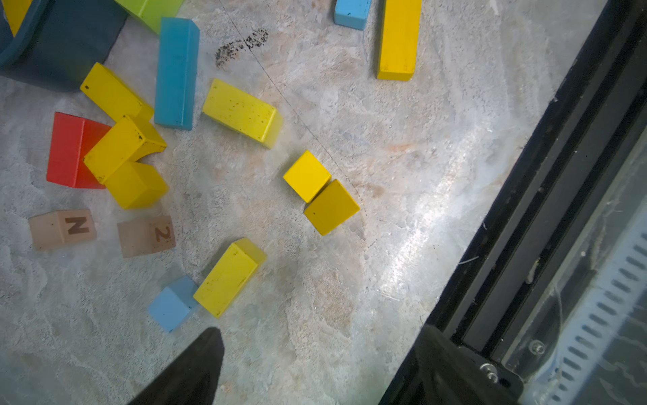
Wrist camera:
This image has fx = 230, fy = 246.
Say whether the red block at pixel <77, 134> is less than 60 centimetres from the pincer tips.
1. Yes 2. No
1
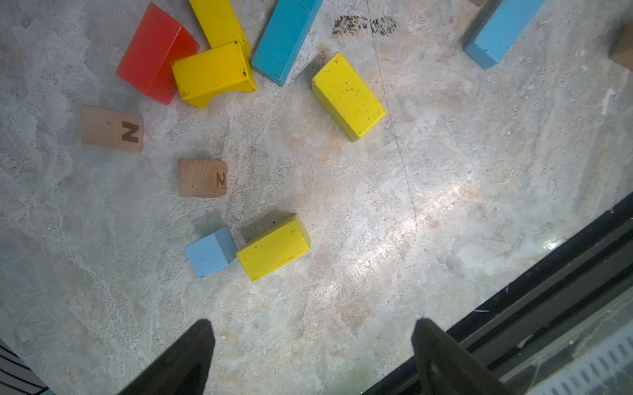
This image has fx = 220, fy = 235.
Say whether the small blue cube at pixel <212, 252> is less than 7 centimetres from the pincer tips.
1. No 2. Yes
1
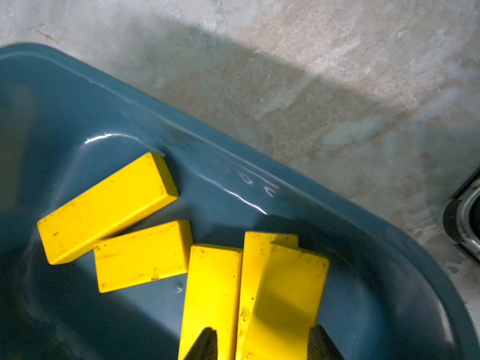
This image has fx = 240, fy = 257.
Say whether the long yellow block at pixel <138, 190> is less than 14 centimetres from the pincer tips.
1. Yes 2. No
1
